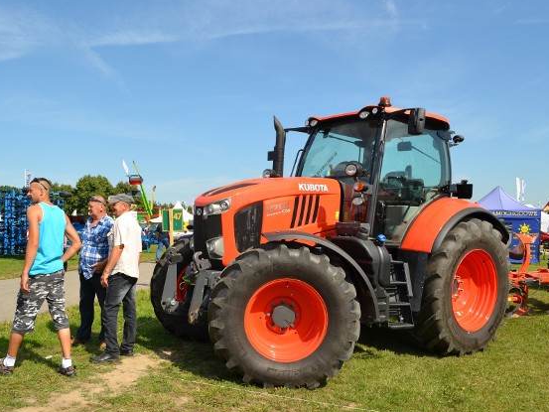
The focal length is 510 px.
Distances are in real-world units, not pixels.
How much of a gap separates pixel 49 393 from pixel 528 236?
7063mm

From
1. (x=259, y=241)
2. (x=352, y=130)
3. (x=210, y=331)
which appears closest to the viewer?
(x=210, y=331)

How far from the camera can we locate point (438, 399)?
161 inches

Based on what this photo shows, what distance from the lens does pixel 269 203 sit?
198 inches

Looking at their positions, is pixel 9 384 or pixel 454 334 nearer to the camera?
pixel 9 384

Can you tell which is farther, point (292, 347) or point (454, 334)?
point (454, 334)

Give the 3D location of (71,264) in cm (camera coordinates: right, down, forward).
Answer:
(-683, 197, 1705)

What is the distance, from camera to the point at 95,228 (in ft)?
18.4

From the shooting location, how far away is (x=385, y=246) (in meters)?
5.52

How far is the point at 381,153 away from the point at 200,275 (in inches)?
93.3

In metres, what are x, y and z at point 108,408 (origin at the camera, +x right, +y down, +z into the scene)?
(-1.23, 1.51, 3.77)

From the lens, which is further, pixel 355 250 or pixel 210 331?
pixel 355 250

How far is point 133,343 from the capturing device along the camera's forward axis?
17.2 ft

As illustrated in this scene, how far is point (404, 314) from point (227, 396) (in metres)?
2.09

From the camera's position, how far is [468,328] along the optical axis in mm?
5771

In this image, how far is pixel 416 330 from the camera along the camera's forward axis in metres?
5.40

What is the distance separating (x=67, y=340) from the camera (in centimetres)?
458

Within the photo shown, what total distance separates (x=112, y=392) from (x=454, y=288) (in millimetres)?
3824

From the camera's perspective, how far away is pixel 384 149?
5613mm

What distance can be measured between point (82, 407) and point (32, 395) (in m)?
0.54

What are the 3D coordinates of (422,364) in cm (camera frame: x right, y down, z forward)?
(146, 157, 511)

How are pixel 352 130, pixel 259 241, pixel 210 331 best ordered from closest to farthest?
pixel 210 331 < pixel 259 241 < pixel 352 130

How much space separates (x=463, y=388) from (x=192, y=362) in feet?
8.17
